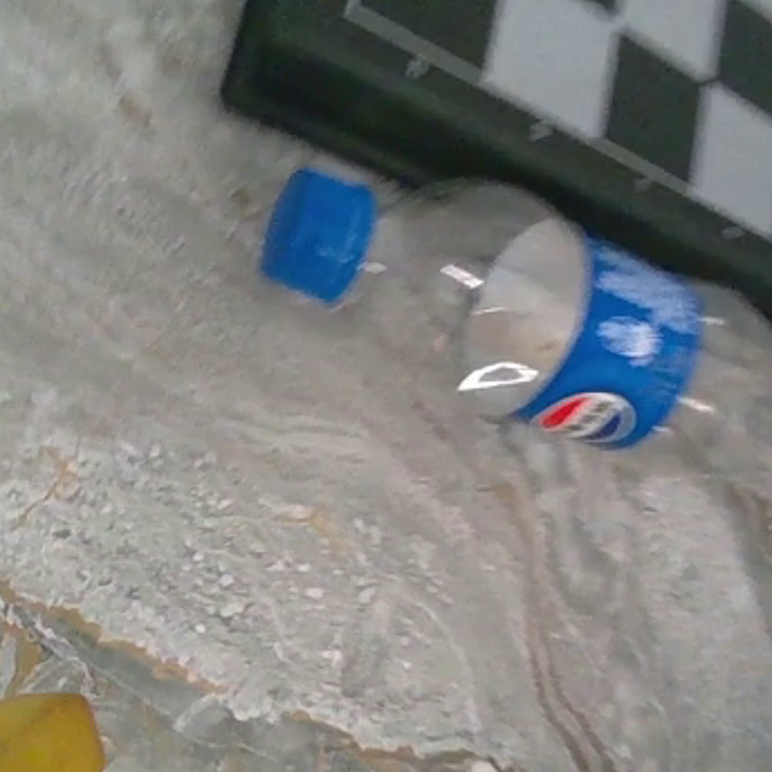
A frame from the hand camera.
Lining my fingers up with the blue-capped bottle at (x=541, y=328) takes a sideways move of 0.9 cm right.
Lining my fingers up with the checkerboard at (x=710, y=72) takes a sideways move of 6.6 cm right.
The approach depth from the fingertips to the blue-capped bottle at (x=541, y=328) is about 14.4 cm.
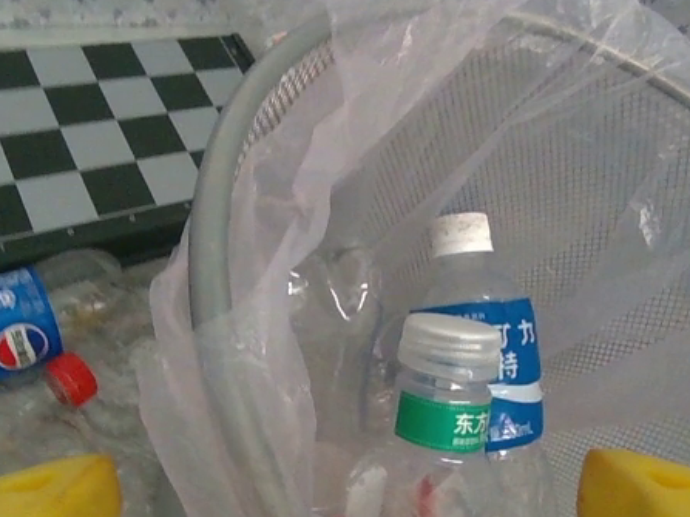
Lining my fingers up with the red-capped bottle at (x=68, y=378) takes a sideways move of 15.2 cm left.
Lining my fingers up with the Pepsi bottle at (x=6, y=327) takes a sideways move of 17.9 cm left.
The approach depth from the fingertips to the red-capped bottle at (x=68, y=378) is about 20.1 cm.
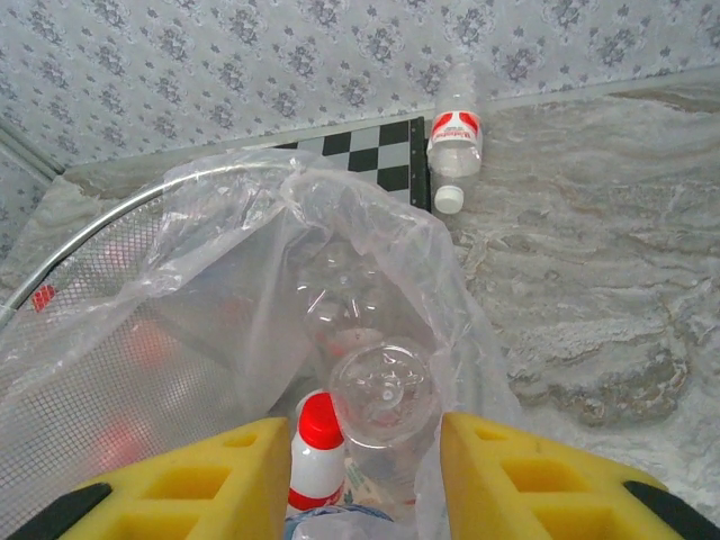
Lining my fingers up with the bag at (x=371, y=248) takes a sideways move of 0.4 cm right.
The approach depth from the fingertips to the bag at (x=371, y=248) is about 11.8 cm.
